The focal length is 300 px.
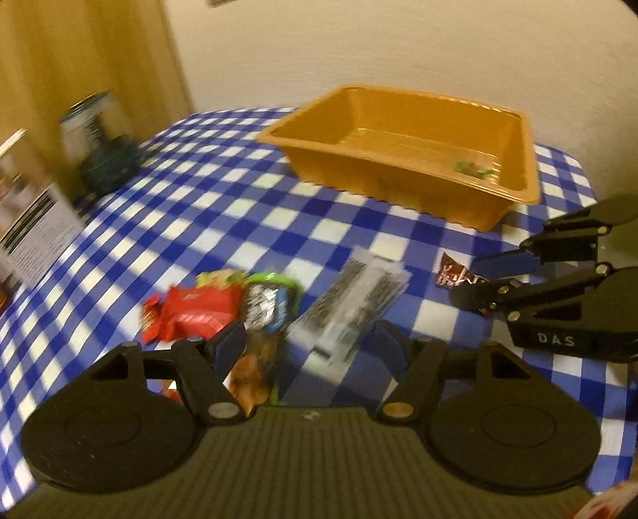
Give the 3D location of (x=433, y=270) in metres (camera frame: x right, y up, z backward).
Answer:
(0.097, -0.014, -0.221)

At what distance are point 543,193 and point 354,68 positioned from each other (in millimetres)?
346

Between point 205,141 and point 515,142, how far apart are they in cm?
48.0

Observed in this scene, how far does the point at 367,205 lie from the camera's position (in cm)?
28.8

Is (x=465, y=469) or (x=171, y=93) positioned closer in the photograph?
(x=465, y=469)

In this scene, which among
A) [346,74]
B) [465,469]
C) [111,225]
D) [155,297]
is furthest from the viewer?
[346,74]

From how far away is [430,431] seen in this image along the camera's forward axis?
1.98 inches

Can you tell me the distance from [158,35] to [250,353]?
0.687 meters

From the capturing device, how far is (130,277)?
270mm

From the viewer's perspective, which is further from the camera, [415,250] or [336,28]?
[336,28]

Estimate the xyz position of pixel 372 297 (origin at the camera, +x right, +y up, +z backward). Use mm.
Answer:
(40, -29, -189)

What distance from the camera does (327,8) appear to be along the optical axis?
35.8 cm

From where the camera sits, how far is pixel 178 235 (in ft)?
0.998

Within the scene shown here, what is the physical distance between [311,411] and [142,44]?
71.2cm

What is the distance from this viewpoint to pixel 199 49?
50.5 centimetres

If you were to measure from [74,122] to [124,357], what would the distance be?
449 mm

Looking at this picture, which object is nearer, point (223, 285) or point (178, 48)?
point (223, 285)

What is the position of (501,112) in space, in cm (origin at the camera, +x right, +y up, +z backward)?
(24.0, 17.6, -28.7)

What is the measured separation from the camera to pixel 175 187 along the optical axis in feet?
1.248

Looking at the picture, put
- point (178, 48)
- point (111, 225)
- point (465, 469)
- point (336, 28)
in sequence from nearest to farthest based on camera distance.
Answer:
point (465, 469)
point (111, 225)
point (336, 28)
point (178, 48)

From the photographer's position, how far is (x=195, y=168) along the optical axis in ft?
1.345

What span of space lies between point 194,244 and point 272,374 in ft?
0.562

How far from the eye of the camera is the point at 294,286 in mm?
211
